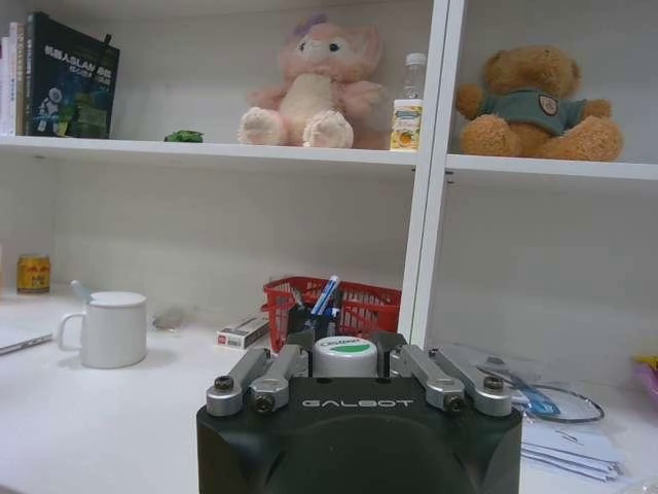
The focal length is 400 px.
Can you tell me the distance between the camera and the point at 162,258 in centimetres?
96.6

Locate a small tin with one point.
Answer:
(345, 356)

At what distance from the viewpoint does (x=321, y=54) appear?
0.691 m

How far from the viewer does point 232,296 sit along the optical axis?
912 millimetres

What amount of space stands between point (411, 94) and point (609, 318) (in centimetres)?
51.0

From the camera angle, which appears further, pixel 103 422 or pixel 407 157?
pixel 407 157

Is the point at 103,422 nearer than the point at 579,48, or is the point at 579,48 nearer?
the point at 103,422

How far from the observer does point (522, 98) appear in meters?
0.607

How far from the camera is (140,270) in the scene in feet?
3.247

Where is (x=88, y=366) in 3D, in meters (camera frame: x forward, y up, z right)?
(0.577, -0.168, -0.339)

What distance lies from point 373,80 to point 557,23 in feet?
1.064

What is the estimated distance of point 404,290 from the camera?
557 mm

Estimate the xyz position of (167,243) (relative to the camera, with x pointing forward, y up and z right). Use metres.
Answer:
(0.960, 0.016, -0.374)

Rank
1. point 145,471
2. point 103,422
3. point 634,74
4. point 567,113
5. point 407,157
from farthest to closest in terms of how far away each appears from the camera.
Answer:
point 634,74
point 567,113
point 407,157
point 103,422
point 145,471

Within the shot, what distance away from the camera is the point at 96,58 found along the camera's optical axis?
92.8cm

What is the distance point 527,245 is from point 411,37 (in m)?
0.443

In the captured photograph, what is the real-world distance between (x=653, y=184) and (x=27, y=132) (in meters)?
1.094

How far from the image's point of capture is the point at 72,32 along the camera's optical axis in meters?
0.871
